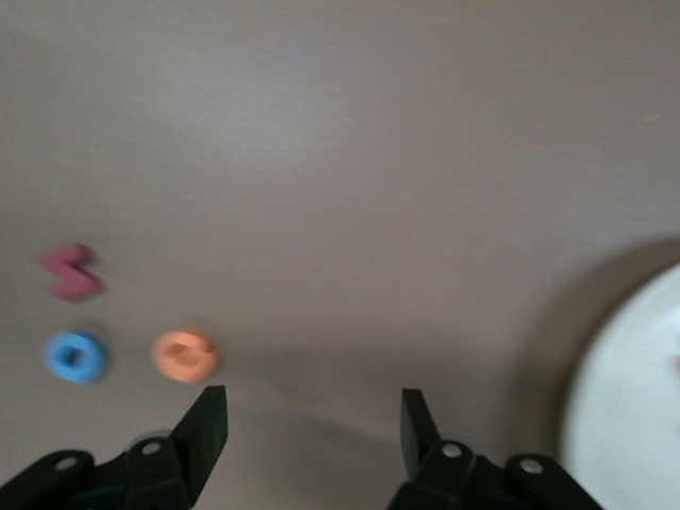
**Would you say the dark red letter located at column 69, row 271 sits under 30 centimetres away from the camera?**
Yes

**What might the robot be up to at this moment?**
It may be picking up small letter-like pieces and moving them to or from the round white object, though the gripper isn't visibly holding anything.

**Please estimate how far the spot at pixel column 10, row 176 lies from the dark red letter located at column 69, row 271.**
6.0 centimetres

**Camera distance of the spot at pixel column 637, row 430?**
21.0 centimetres

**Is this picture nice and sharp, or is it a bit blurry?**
It's rather blurry, with soft edges on the objects lying on the surface.

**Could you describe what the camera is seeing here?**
The view looks down on a plain greyish-brown surface with three small colourful pieces on the left: a dark pink zigzag shape, a blue ring and an orange rounded piece. Part of a round white object, which looks like a plate, shows at the right edge. Two black gripper fingers reach in from the bottom.

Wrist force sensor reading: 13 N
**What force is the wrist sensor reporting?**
The wrist force sensor is reporting 13 N.

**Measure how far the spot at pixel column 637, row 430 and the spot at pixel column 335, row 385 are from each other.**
15.8 centimetres

